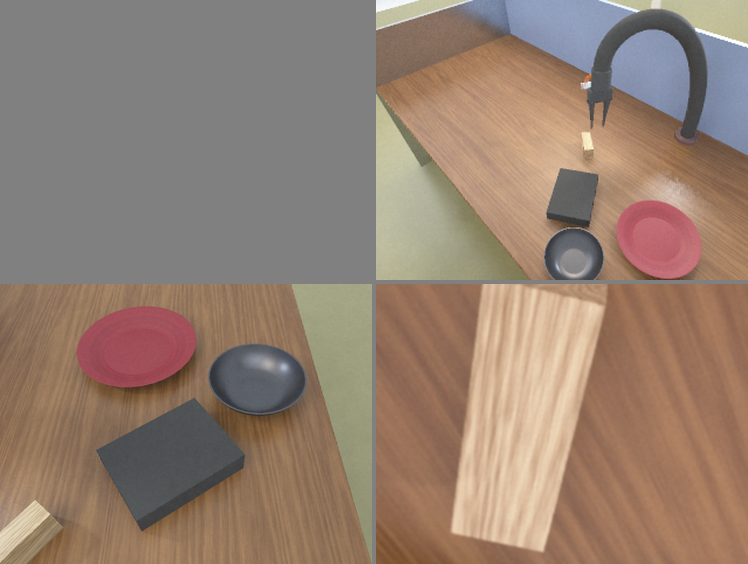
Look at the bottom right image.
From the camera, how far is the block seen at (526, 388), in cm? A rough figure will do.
19 centimetres or so.

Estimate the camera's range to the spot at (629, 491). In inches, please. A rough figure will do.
10 inches or so.

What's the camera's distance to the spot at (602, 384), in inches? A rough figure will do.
I'd say 9 inches.

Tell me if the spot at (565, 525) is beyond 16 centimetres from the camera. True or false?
True

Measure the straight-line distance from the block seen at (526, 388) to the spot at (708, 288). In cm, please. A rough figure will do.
Just about 8 centimetres.

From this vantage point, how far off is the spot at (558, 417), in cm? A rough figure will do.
Estimated at 19 centimetres.

